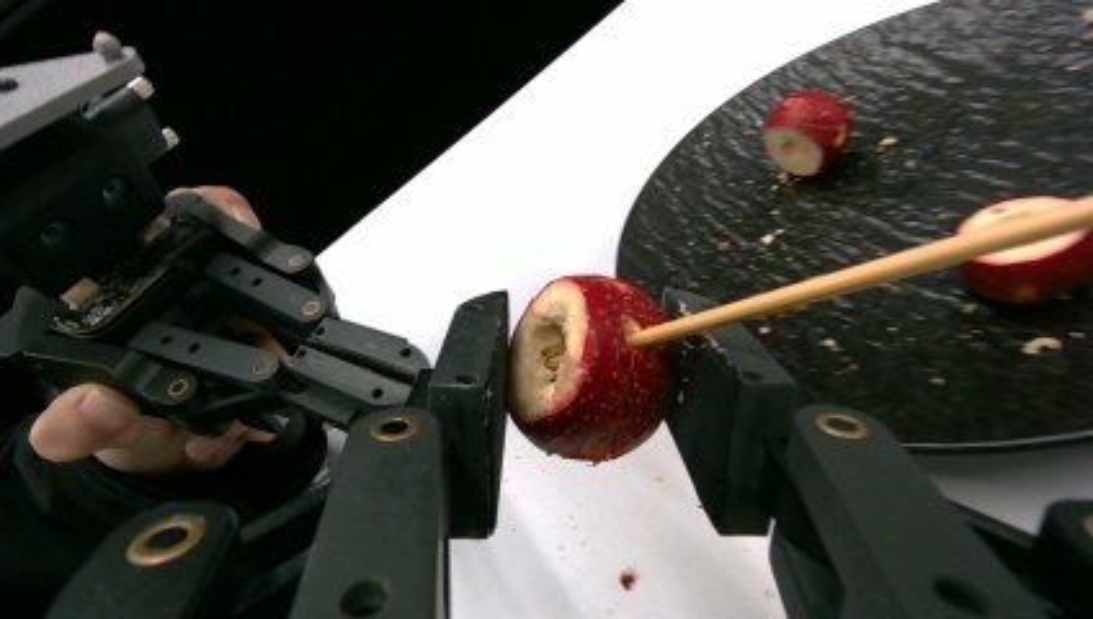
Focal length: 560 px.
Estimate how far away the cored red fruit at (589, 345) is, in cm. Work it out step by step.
True span ≈ 2.9 cm
Opposite edges: (589, 277), (589, 460)
Apparent span = 460 − 277 = 183 px
Distance from the camera = focal length × true span ÷ apparent span = 560 × 2.9 ÷ 183 = 8.9 cm
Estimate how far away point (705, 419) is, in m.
0.08
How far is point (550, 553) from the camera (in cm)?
18.6
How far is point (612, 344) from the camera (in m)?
0.09
